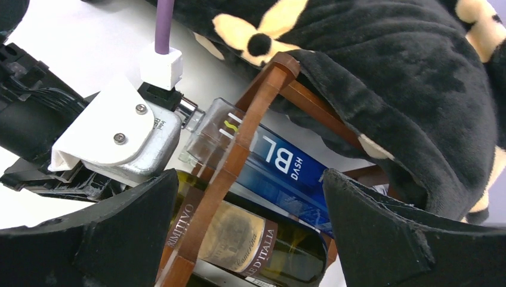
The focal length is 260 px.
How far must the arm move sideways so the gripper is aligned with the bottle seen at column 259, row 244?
1.0 cm right

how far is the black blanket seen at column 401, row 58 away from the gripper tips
20.0 cm

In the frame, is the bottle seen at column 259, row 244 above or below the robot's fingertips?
below

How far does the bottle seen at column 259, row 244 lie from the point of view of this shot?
26.7 cm

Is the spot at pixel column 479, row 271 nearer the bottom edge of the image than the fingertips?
yes

